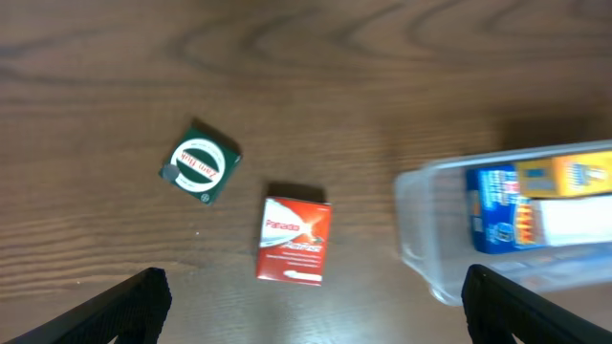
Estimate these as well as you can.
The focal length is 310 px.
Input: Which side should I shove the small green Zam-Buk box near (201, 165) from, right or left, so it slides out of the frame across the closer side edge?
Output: right
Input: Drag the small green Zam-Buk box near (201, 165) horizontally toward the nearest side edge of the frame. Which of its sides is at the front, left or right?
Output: left
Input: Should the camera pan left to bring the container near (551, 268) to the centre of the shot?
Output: no
